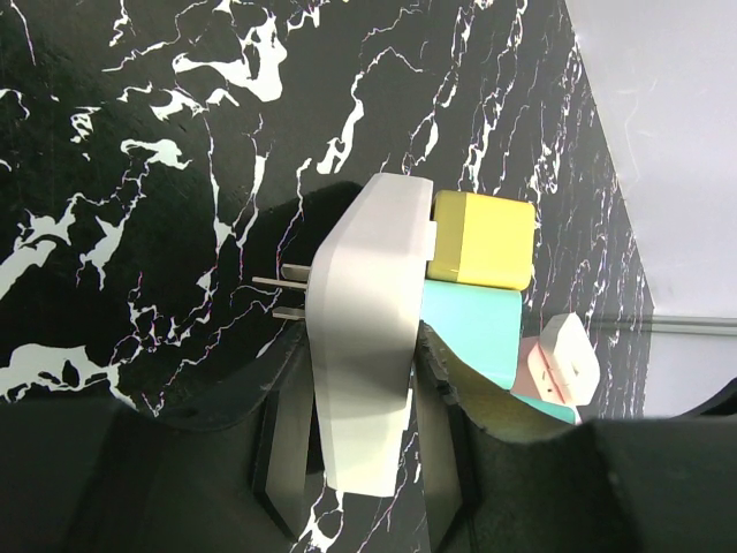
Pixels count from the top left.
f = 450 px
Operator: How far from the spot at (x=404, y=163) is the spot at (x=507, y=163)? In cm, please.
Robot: 14.6 cm.
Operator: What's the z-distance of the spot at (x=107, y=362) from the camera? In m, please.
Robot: 0.142 m.
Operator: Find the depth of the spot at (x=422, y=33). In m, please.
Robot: 0.281 m.
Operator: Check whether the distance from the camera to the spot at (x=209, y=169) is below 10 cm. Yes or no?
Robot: No.
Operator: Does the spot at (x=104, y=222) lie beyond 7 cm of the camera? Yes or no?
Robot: Yes.
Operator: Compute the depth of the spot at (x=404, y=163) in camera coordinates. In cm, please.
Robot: 26.4 cm.
